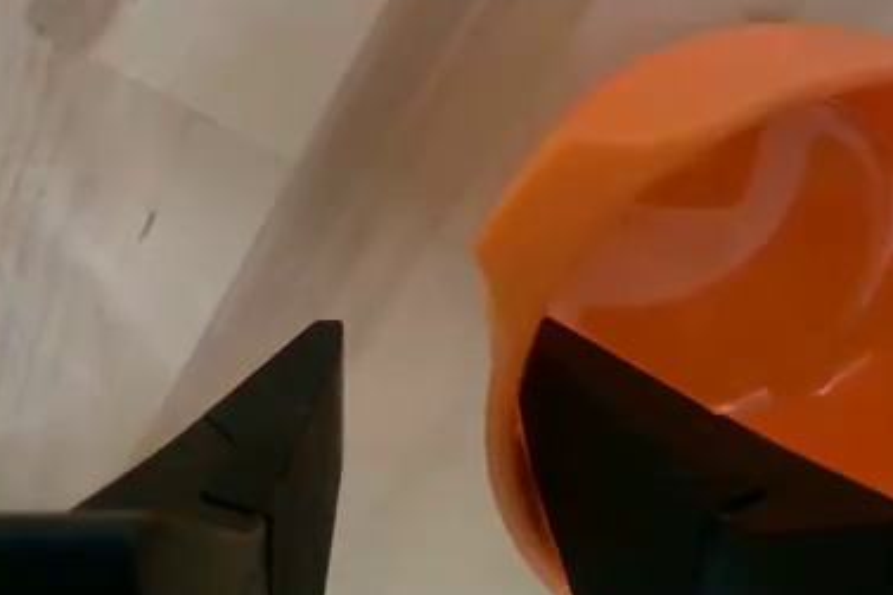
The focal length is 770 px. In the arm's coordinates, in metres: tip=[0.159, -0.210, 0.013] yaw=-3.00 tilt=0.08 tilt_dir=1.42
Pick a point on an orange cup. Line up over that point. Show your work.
Orange cup: pixel (780, 240)
Spot straight below the gripper: (419, 270)
Gap right in the picture: about 0.059 m
Gap up in the picture: about 0.008 m
Picture right, in the arm's axes = (cos(yaw), sin(yaw)) = (cos(-3.00), sin(-3.00)) = (-0.990, -0.141)
Picture up, in the arm's axes = (-sin(yaw), cos(yaw)) = (0.141, -0.990)
Move = gap right * picture right + gap up * picture up = 0.059 * (-0.990, -0.141) + 0.008 * (0.141, -0.990) = (-0.057, -0.016) m
New position = tip + move = (0.159, -0.210) + (-0.057, -0.016) = (0.102, -0.226) m
Distance to move = sqrt((-0.057)^2 + (-0.016)^2) = 0.059 m
Already lined up (within 0.02 m)? 0.059 >= 0.02, so no
